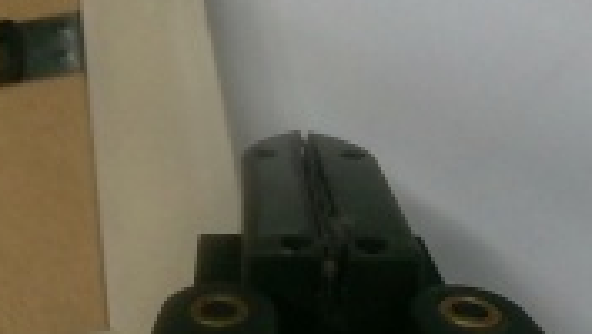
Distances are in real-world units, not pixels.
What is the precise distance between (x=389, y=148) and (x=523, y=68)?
33 mm

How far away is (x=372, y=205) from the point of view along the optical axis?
0.089m

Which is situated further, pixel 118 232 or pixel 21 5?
pixel 21 5

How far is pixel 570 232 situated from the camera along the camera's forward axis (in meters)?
0.133

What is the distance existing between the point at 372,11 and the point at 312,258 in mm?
88

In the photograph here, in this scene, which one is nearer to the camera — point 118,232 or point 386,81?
point 118,232

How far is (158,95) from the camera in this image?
133 millimetres

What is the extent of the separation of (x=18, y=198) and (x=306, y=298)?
66mm

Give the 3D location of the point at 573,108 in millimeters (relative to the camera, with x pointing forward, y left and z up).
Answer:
(145, -53, 11)

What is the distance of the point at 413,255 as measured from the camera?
8.0cm

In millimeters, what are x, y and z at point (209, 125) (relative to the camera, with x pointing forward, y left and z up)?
(127, 16, 7)

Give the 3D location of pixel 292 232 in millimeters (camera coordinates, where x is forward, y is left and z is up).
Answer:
(83, 1, -7)

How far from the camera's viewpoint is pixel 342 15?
0.155 metres

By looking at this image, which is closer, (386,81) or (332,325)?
(332,325)

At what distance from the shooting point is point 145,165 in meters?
0.122

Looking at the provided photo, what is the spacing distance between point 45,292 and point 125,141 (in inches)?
1.16

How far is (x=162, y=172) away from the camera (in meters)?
0.120

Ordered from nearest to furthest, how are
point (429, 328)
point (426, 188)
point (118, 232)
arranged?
1. point (429, 328)
2. point (118, 232)
3. point (426, 188)

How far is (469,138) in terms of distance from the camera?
142 mm

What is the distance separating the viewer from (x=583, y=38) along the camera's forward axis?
152mm

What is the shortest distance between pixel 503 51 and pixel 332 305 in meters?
0.088

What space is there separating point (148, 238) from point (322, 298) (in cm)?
4.2

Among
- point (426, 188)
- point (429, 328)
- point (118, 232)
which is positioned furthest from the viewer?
point (426, 188)
